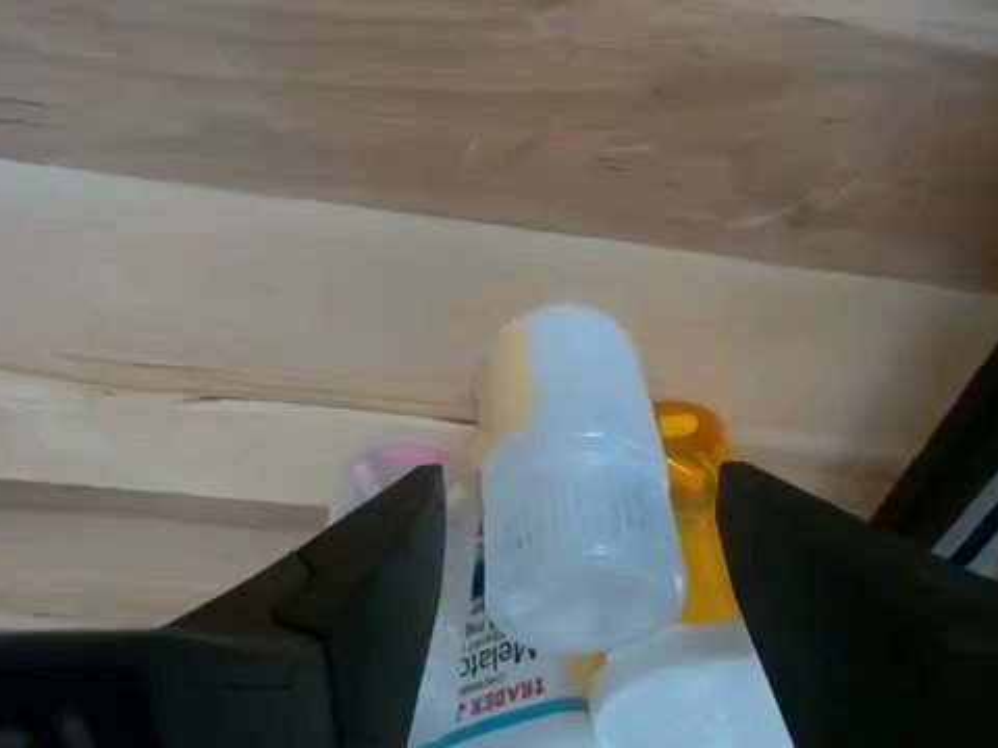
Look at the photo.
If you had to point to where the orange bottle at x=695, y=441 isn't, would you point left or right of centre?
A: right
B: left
B: left
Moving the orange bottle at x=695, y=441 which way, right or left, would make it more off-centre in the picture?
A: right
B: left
A: right
